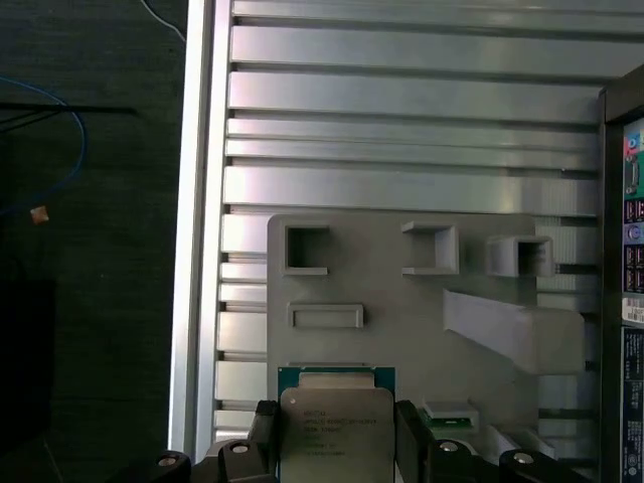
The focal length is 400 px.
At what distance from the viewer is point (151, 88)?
119.8 centimetres

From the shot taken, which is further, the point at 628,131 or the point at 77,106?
the point at 77,106

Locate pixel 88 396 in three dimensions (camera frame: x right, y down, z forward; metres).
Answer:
(-0.693, 0.445, 1.163)

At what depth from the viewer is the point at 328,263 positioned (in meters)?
0.319

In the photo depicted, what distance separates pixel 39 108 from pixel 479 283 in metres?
1.213

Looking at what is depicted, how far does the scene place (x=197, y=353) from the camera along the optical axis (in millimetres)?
328

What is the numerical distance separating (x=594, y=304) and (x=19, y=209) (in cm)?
144.0

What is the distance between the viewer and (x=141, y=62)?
120.2 centimetres

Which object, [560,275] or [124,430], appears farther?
[124,430]

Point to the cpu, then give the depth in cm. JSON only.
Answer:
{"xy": [336, 427], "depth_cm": 14.1}

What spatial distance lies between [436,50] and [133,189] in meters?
1.085

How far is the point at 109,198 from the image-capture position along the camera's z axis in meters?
1.192

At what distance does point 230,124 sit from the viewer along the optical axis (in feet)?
1.081

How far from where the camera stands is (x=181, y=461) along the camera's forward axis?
0.319ft

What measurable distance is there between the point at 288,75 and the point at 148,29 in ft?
3.732

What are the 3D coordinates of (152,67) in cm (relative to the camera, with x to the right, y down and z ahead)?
(-51.8, -54.3, 120.0)

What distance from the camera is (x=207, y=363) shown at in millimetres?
322
